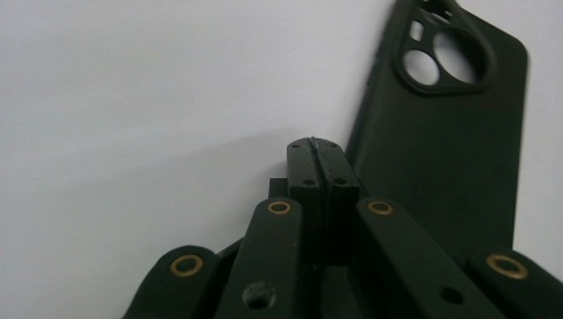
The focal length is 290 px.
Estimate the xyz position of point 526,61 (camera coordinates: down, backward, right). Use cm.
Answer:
(-5.3, -15.5, 13.3)

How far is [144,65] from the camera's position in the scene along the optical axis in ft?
0.363

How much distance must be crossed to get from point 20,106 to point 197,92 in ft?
0.191

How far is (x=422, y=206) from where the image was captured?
10.8cm

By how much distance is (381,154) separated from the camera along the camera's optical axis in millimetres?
109

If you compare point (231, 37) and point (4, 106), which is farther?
point (231, 37)

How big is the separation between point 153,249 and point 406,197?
0.091 metres

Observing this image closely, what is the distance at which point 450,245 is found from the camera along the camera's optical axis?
0.347ft

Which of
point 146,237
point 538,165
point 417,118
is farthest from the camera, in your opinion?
point 538,165

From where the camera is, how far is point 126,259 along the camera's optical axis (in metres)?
0.092

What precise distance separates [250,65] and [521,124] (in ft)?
0.439

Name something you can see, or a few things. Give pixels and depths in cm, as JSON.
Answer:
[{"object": "black phone case", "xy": [444, 145], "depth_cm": 12.0}]

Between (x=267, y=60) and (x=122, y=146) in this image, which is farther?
(x=267, y=60)

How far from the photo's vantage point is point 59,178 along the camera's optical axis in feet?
0.307

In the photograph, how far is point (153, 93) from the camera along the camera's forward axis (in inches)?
4.27

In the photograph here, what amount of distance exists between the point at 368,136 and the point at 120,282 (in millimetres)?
98

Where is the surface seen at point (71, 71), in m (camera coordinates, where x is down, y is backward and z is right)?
(-0.032, -0.104, -0.076)

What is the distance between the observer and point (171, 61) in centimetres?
11.4
